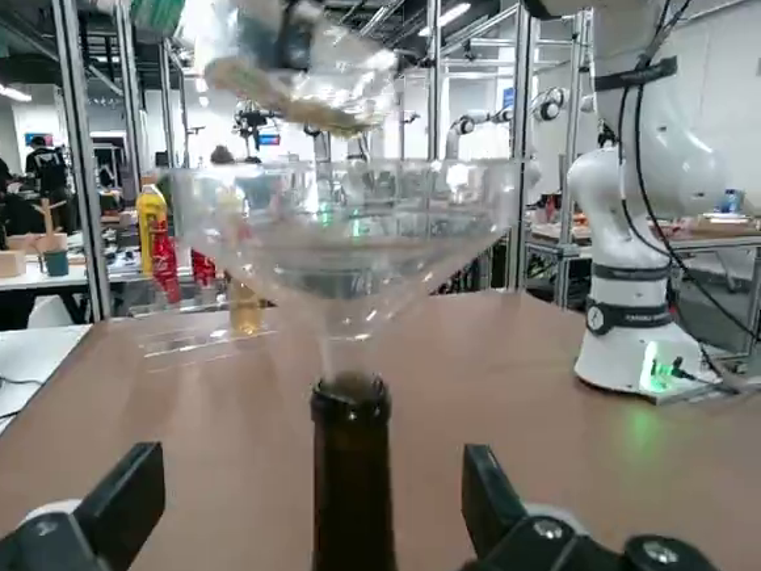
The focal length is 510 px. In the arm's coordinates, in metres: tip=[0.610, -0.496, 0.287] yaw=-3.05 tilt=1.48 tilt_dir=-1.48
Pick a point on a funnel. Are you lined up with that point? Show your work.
Funnel: pixel (343, 242)
Spot straight below the gripper: (316, 450)
Offset right in the image ≈ 0.011 m
Offset up in the image ≈ 0.001 m
Image right, in the arm's axes = (cos(yaw), sin(yaw)) = (cos(-3.05), sin(-3.05)) = (-0.996, -0.091)
Image up, in the arm's axes = (-sin(yaw), cos(yaw)) = (0.091, -0.996)
Move = offset right × image right + offset up × image up = 0.011 × (-0.996, -0.091) + 0.001 × (0.091, -0.996) = (-0.011, -0.002) m
New position = tip + move = (0.610, -0.496) + (-0.011, -0.002) = (0.599, -0.498) m
Distance to move = √((-0.011)² + (-0.002)²) = 0.011 m
Lined up (within 0.02 m)? 0.011 < 0.02, so yes
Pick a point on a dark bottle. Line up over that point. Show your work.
Dark bottle: pixel (354, 559)
Spot straight below the gripper: (316, 450)
Offset right in the image ≈ 0.010 m
Offset up in the image ≈ 0.018 m (measured parallel to the ground, though from here the point appears below the landing spot)
Image right, in the arm's axes = (cos(yaw), sin(yaw)) = (cos(-3.05), sin(-3.05)) = (-0.996, -0.091)
Image up, in the arm's axes = (-sin(yaw), cos(yaw)) = (0.091, -0.996)
Move = offset right × image right + offset up × image up = 0.010 × (-0.996, -0.091) + 0.018 × (0.091, -0.996) = (-0.008, -0.019) m
New position = tip + move = (0.610, -0.496) + (-0.008, -0.019) = (0.602, -0.515) m
Distance to move = √((-0.008)² + (-0.019)²) = 0.021 m
Already lined up (within 0.02 m)? 0.021 ≥ 0.02, so no
